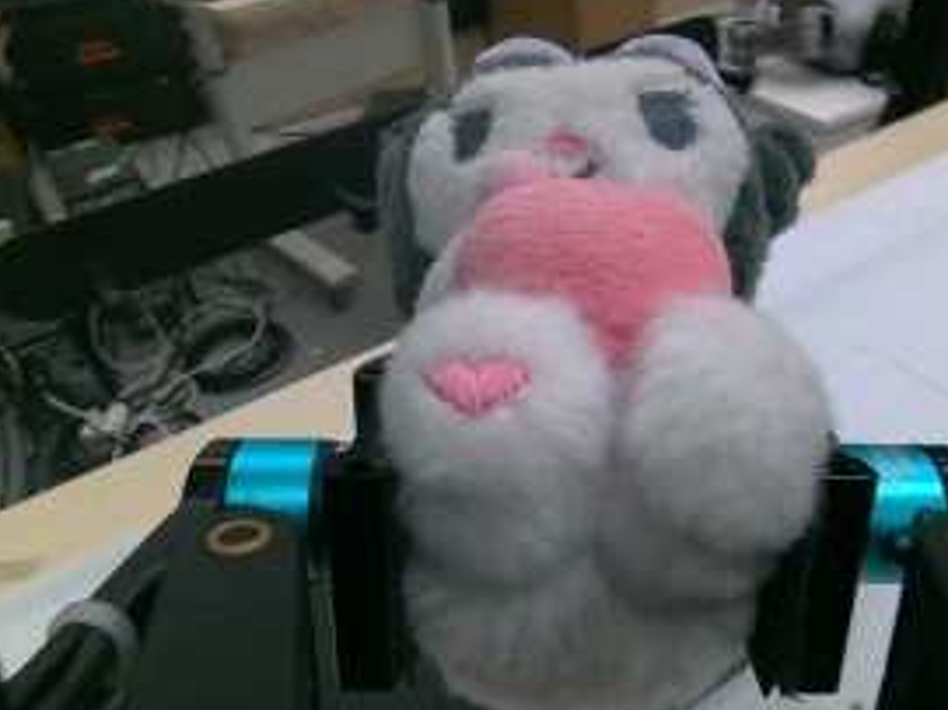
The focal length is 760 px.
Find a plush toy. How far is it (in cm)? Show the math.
Pixel: (606, 407)
Edge pixels: (385, 385), (815, 374)
Apparent size = sqrt((815 - 385)^2 + (385 - 374)^2) = 430 px
Real size ≈ 4.1 cm
Depth = focal length * real size / apparent size = 760 * 4.1 / 430 = 7.2 cm
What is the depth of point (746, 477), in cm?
6.6
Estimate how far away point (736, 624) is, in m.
0.08
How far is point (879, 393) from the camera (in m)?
0.39
